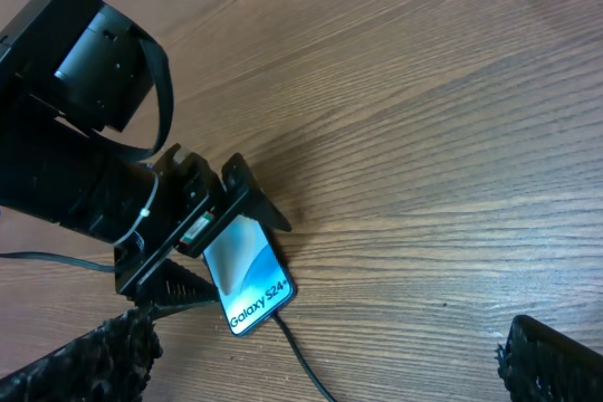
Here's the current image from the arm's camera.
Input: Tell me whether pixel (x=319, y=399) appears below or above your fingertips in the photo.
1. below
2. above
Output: 1.
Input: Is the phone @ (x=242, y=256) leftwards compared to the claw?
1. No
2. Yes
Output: 2.
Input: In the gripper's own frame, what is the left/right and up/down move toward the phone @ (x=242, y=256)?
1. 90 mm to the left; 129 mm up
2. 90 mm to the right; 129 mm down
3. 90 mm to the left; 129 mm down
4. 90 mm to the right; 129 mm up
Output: 3.
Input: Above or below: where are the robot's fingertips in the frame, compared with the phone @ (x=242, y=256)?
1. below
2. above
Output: 1.
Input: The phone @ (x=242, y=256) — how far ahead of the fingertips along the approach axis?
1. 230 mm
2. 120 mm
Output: 1.
